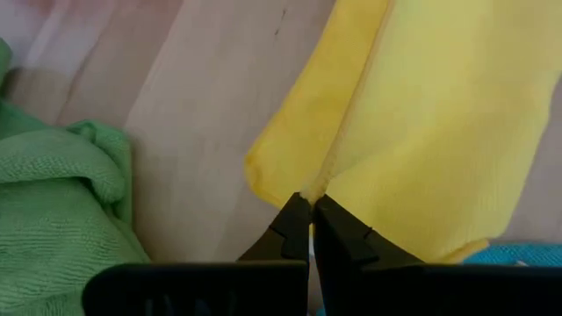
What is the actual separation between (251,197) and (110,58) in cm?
14.7

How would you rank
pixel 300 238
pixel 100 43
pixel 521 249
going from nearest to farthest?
pixel 300 238 → pixel 521 249 → pixel 100 43

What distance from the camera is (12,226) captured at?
12.9 cm

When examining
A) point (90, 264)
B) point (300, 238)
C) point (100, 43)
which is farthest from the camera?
point (100, 43)

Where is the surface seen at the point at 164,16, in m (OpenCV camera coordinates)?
(-0.089, -0.108, 0.210)

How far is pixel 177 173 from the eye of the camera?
0.19 metres

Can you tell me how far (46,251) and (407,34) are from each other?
0.23m

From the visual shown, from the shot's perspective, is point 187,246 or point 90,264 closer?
point 90,264

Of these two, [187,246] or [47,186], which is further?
[187,246]

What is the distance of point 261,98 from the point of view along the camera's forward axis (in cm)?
19.6

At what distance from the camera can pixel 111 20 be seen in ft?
0.69

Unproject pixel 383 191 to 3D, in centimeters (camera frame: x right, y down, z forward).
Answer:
(6.2, 1.9, 17.6)

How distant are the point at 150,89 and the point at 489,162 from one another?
228mm

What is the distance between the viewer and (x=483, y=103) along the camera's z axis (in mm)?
178

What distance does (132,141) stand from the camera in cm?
19.5

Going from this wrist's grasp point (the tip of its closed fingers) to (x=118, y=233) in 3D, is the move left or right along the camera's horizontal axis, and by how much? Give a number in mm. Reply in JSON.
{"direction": "left", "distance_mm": 98}

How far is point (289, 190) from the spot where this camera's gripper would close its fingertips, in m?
0.07

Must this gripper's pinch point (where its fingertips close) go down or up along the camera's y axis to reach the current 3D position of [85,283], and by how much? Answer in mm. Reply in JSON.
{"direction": "down", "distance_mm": 40}

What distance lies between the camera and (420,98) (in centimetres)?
18.1

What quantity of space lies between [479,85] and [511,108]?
23 millimetres

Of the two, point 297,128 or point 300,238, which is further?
point 297,128

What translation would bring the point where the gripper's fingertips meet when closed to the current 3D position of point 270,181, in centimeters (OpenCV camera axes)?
(-1.9, -0.6, 7.7)

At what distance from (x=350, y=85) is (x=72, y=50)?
0.673ft

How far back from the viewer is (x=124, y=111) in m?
0.20

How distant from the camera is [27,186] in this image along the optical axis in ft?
0.45

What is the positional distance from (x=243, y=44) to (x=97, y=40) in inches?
4.35

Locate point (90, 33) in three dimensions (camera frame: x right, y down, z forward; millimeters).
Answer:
(-144, -95, 210)
